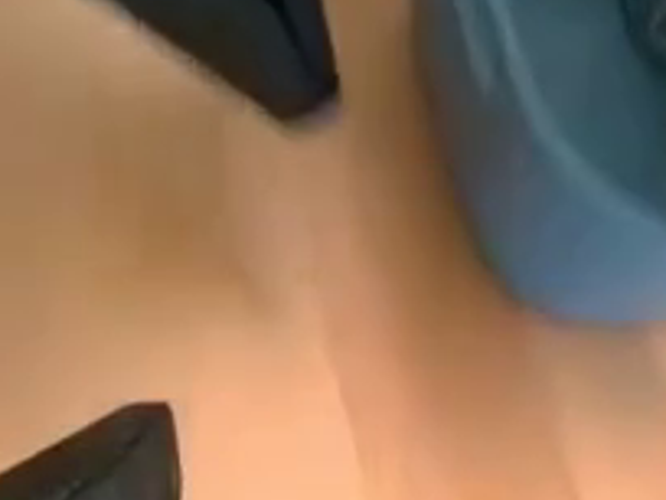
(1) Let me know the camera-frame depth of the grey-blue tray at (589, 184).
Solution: ~19.9 cm.
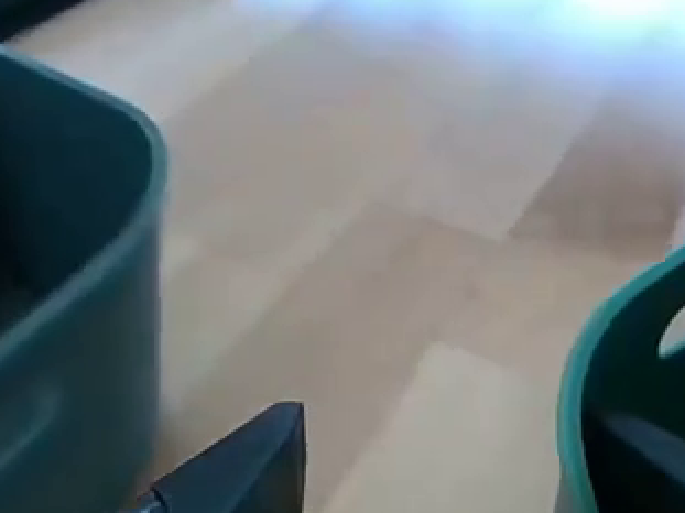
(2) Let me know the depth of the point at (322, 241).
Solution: ~23.3 cm.
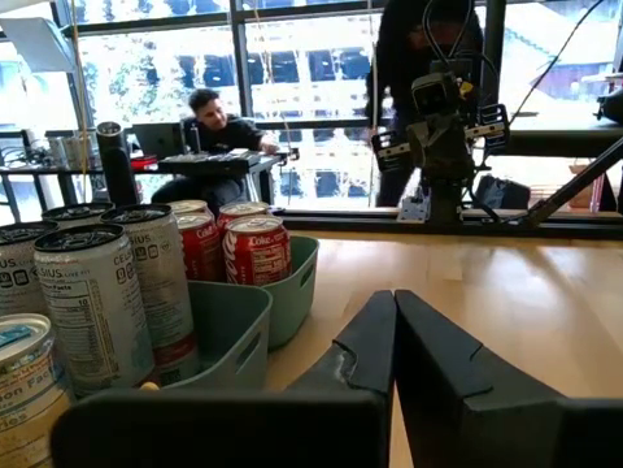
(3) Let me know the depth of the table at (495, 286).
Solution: ~55.3 cm.
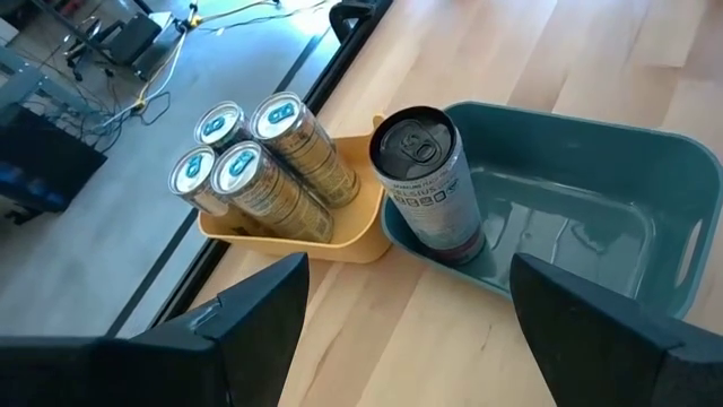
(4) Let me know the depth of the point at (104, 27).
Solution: ~302.7 cm.
